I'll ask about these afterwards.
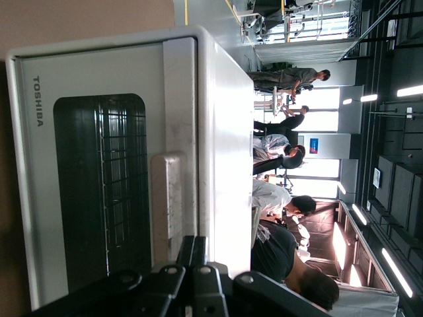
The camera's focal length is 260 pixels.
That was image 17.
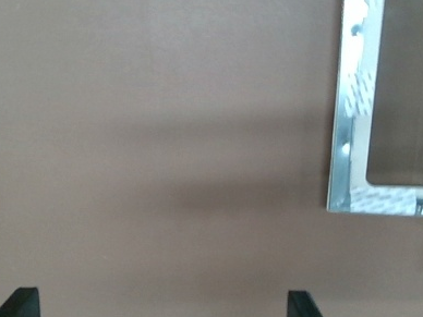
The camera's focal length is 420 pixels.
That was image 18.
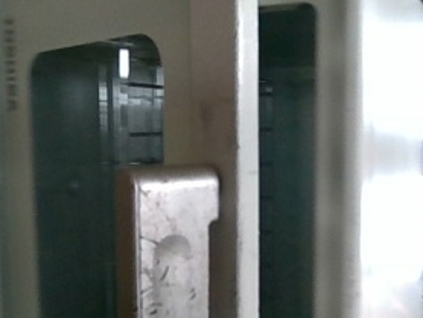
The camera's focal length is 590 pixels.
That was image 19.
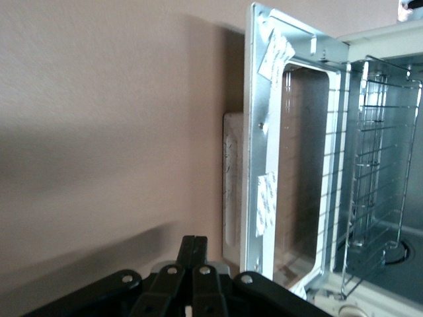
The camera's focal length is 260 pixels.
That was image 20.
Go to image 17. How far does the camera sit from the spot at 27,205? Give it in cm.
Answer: 22.6
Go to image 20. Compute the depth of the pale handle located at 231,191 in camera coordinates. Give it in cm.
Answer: 22.7
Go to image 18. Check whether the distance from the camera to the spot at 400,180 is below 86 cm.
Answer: yes
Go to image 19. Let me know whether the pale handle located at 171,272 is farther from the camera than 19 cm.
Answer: no
